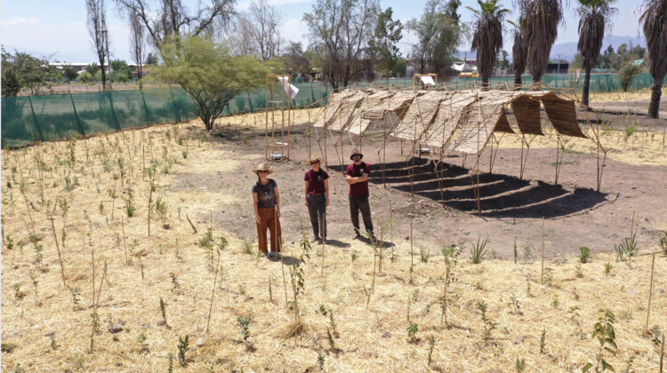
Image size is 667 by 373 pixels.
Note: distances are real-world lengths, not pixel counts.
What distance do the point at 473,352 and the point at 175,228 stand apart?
6027mm

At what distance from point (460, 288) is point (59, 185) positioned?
404 inches

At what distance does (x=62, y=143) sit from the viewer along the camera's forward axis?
18000 millimetres

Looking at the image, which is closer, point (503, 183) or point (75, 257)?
point (75, 257)

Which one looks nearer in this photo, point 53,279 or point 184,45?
point 53,279

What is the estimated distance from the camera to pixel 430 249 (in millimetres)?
7695

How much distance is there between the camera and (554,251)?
7441mm

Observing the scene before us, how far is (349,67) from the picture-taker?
117ft

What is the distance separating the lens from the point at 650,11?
844 inches

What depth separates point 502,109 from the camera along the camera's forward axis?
954 centimetres

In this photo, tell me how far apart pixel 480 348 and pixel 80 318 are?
14.4 ft

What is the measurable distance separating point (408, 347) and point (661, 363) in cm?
212

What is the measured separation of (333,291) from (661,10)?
23118mm

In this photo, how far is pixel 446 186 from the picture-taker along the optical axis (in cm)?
1166

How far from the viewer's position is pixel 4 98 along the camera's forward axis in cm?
1855

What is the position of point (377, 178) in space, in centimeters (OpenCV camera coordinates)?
(120, -23, 1263)

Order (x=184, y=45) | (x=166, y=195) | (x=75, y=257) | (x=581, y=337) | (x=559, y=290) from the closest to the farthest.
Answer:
1. (x=581, y=337)
2. (x=559, y=290)
3. (x=75, y=257)
4. (x=166, y=195)
5. (x=184, y=45)

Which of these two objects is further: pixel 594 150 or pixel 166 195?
pixel 594 150

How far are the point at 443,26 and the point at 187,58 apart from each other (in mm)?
22476

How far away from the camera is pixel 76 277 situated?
637 cm

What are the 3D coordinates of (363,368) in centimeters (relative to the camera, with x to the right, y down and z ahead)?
(28, 172, 438)

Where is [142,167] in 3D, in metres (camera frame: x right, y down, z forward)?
(-5.71, -0.57, 13.85)

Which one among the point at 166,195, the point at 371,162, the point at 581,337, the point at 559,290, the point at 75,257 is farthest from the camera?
the point at 371,162
